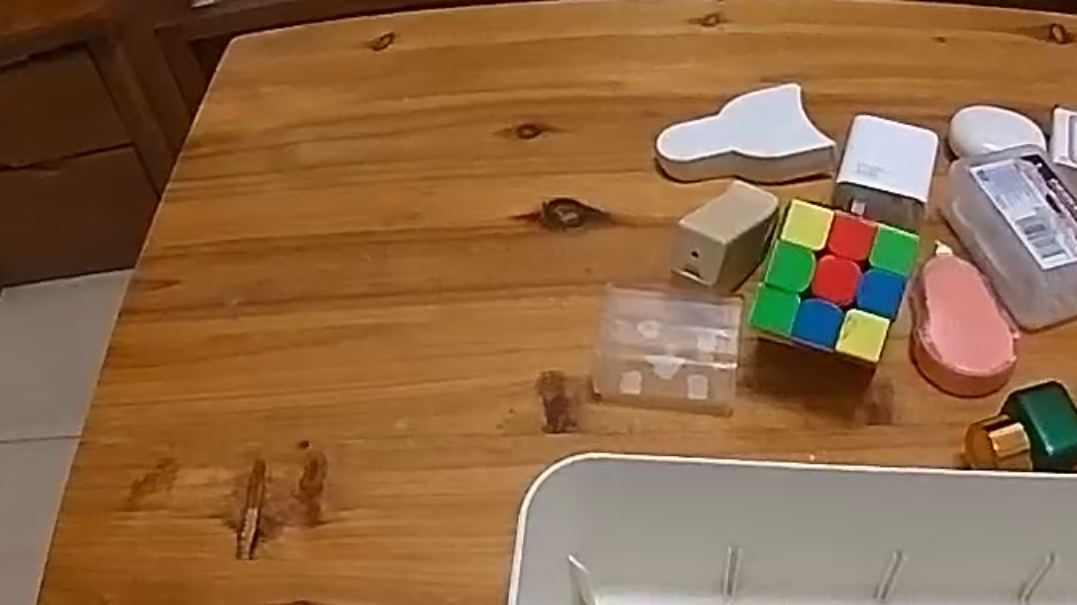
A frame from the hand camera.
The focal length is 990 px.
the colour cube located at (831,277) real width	5 cm
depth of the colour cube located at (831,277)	37 cm
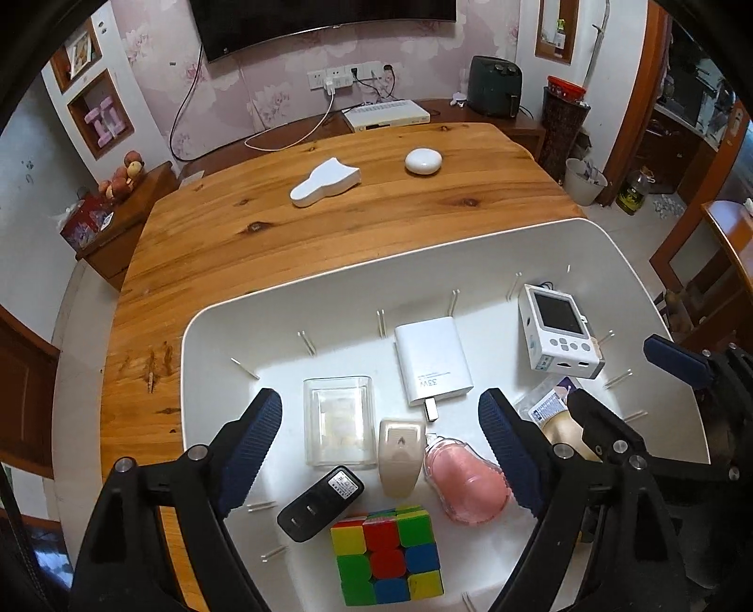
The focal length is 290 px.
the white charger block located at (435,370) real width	5 cm
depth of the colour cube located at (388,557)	11 cm
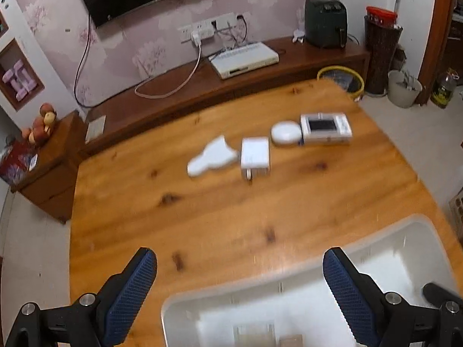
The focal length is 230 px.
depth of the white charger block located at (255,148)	37 cm
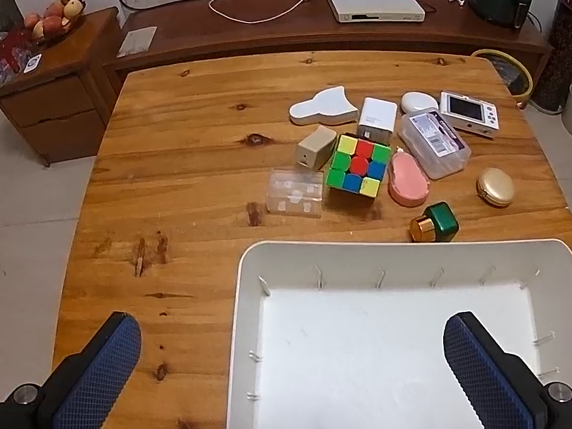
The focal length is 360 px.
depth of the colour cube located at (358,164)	35 cm
